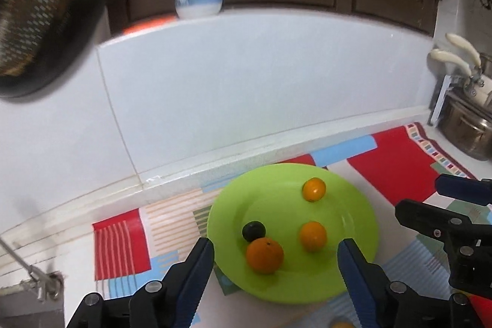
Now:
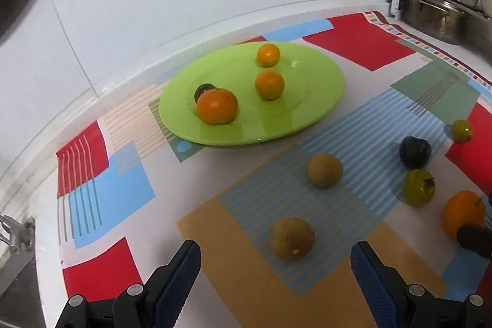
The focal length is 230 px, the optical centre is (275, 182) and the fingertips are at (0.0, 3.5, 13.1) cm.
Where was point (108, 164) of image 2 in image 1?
[149, 265]
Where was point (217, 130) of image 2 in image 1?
[261, 279]
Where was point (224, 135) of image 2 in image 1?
[266, 285]
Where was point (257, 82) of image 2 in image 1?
[302, 233]
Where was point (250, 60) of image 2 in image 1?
[297, 190]
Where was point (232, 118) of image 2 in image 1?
[276, 268]
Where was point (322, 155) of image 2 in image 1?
[345, 318]
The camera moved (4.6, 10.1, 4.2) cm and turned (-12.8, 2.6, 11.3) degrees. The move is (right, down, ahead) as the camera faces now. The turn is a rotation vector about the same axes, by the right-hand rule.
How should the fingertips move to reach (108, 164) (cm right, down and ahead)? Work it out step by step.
Same point in image 1: (149, 265)
Lens distortion: too large to triangulate
Depth by eye ≈ 21.6 cm
Right of the camera ≈ -19.5 cm
Down from the camera ≈ -2.1 cm
From the fingertips = (right, down, depth) - fingertips = (-19.5, -2.1, 21.6) - (0.0, 3.5, 13.1) = (-19.5, -5.6, 8.5) cm
Would the fingertips close on that exact spot? no
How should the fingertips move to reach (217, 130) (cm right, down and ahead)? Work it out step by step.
Same point in image 1: (261, 279)
Lens distortion: too large to triangulate
Depth by eye ≈ 20.3 cm
Right of the camera ≈ -5.3 cm
Down from the camera ≈ -4.8 cm
From the fingertips = (right, down, depth) - fingertips = (-5.3, -4.8, 20.3) - (0.0, 3.5, 13.1) = (-5.3, -8.3, 7.2) cm
Would the fingertips close on that exact spot? no
